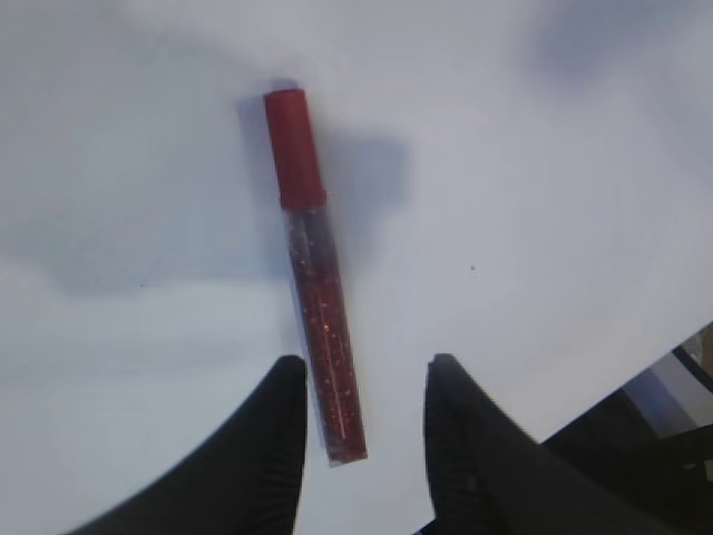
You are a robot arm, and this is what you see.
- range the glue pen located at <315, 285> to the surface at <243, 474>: 9.4 cm
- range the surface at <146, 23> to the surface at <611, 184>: 14.7 cm
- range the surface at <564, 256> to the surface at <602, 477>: 32.4 cm
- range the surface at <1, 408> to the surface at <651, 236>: 22.3 cm
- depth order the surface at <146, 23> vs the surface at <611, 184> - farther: the surface at <611, 184>
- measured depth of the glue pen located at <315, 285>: 16.7 cm
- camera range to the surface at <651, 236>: 18.8 cm
